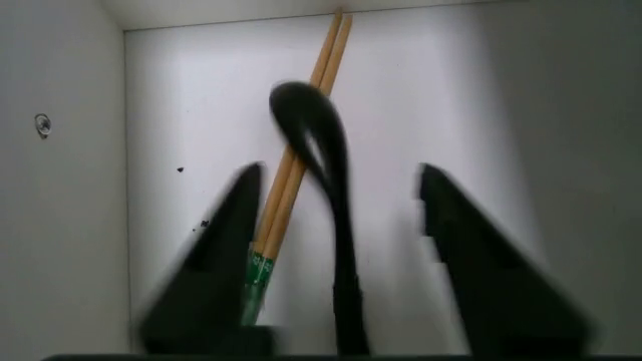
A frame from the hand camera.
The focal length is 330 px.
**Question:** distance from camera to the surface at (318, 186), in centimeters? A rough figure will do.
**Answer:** Close to 18 centimeters.

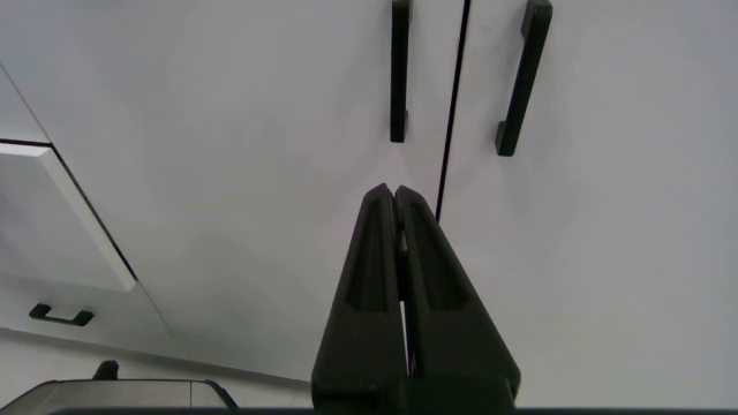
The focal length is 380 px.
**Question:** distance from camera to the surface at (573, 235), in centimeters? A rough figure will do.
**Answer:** Close to 35 centimeters.

